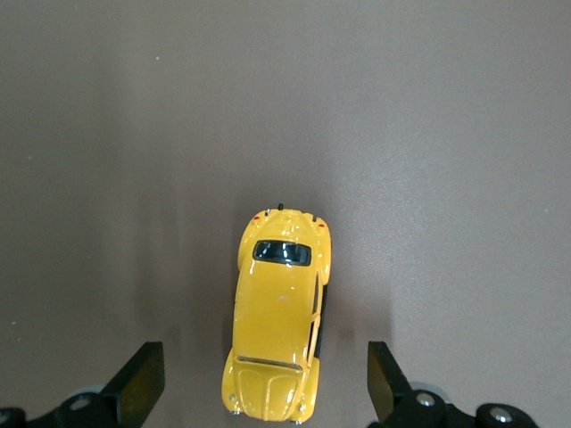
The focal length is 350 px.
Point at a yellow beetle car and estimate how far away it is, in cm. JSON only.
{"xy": [270, 378], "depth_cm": 15.9}
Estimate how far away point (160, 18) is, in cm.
19.2
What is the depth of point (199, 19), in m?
0.190
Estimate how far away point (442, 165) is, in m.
0.181
